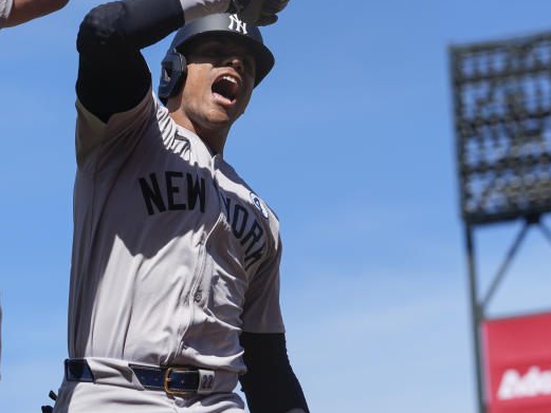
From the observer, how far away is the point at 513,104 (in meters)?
42.2

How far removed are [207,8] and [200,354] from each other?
115 centimetres

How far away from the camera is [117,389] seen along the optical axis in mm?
4493

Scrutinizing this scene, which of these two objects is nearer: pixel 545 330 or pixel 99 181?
pixel 99 181

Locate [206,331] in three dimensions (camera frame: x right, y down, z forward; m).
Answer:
(-0.23, 0.41, 4.64)

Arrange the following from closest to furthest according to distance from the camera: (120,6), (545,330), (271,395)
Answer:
(120,6)
(271,395)
(545,330)

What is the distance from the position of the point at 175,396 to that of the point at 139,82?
1.05m

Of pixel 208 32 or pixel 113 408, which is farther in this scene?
pixel 208 32

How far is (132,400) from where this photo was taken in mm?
4469

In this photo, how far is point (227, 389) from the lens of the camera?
4.73 m

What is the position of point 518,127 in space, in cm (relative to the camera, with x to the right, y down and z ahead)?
(723, -237, 4214)

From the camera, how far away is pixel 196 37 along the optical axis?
210 inches

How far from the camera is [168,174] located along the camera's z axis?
15.8 ft

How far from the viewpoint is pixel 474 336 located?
37776 mm

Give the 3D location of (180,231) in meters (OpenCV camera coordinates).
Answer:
(-0.32, 0.09, 4.71)

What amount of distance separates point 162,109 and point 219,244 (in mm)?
562

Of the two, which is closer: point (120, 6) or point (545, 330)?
point (120, 6)

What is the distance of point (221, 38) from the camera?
5322 mm

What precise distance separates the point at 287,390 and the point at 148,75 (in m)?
1.34

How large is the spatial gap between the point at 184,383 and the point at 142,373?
15 centimetres

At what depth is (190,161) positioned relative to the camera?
4.94 meters

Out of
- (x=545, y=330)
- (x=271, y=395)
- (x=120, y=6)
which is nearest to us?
(x=120, y=6)

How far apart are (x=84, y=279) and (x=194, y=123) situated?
0.83 meters
